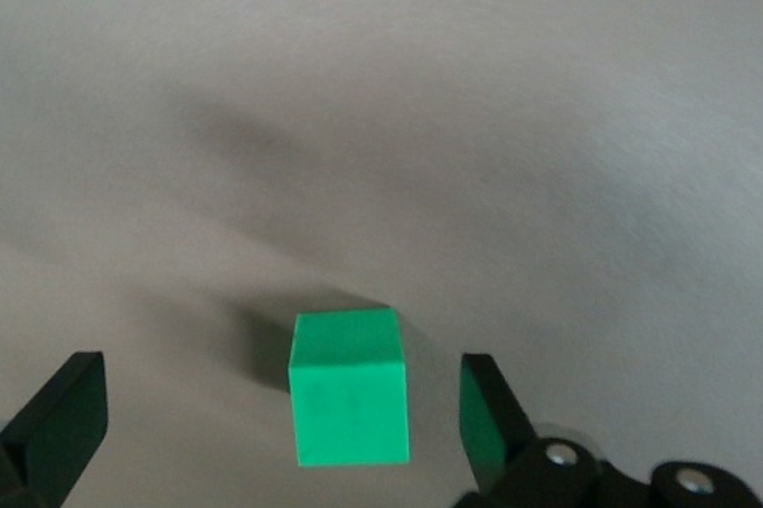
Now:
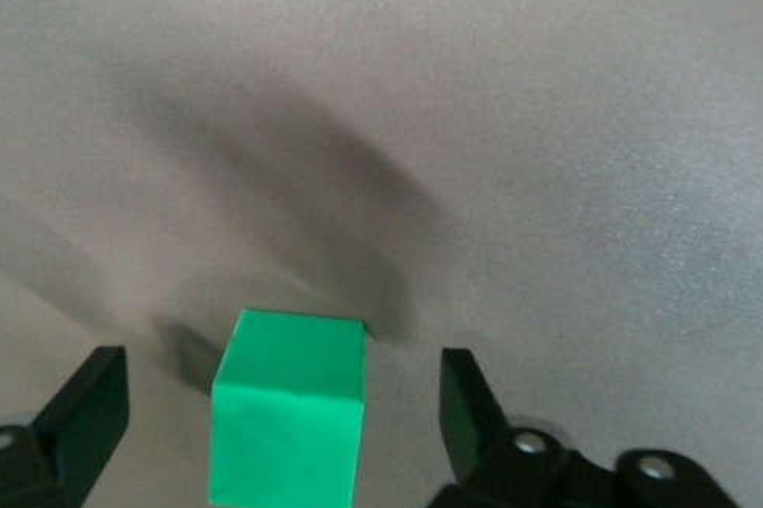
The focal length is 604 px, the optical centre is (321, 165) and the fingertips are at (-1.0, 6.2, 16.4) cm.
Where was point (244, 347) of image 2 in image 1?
[306, 339]
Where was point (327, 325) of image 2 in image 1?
[366, 314]
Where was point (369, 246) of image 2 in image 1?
[387, 243]
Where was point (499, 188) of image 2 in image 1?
[481, 186]
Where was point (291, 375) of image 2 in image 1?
[345, 353]
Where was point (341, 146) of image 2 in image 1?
[353, 167]
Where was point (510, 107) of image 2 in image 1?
[478, 122]
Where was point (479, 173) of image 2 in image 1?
[463, 175]
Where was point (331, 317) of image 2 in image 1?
[369, 308]
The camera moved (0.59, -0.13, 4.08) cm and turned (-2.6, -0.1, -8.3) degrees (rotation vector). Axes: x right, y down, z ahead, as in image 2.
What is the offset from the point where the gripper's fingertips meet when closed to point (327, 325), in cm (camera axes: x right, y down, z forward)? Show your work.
Same point in image 1: (366, 314)
Lens distortion: small
With the camera's turn undone = (366, 314) rotated by (2.6, 0.1, 8.3) degrees = (347, 290)
Shift in y = 290 - 325 = -35 px
Pixels from centre = 290 - 165 = 125 px
Depth = (focal length * move down - pixels from centre * move ahead) / shift = (604 * (-0.13) - 125 * 4.08) / (-35) = (-78.52 - 510) / (-35) = -588.52 / (-35) = 16.8 cm
Right of the camera = (x - centre x) * depth / focal length = (327 - 321) * 16.8 / 604 = 0.2 cm
Down from the camera = (y - centre y) * depth / focal length = (325 - 165) * 16.8 / 604 = 4.5 cm
Offset = (right, down, depth) - fingertips = (0.2, 4.5, 16.8) - (-1.0, 6.2, 16.4) = (1.2, -1.7, 0.4) cm
Would the fingertips close on that exact spot? maybe
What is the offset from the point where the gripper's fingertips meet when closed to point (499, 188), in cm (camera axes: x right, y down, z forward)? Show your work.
Same point in image 1: (481, 186)
Lens distortion: small, but the shift is too small to rely on once the turn is undone
Depth: about 15.2 cm
Right of the camera = (x - centre x) * depth / focal length = (499 - 321) * 15.2 / 604 = 4.5 cm
Down from the camera = (y - centre y) * depth / focal length = (188 - 165) * 15.2 / 604 = 0.6 cm
Offset = (right, down, depth) - fingertips = (4.5, 0.6, 15.2) - (-1.0, 6.2, 16.4) = (5.5, -5.6, -1.2) cm
Would the fingertips close on that exact spot? no
